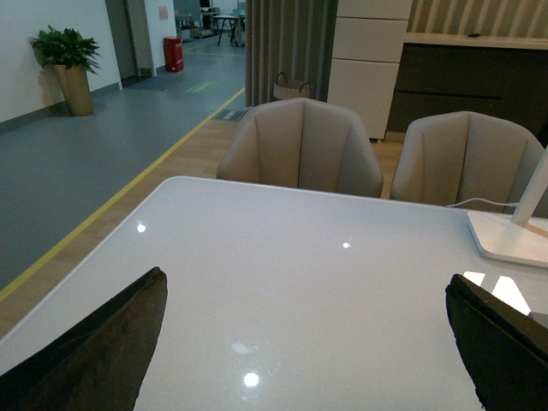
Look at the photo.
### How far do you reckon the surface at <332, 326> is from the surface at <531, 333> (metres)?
0.457 metres

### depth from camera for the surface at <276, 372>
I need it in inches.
17.2 inches

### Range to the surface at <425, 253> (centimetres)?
67.0 centimetres

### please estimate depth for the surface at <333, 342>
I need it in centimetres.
48.2 centimetres

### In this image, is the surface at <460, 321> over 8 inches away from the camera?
no

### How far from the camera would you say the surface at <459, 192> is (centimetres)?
90.8 centimetres

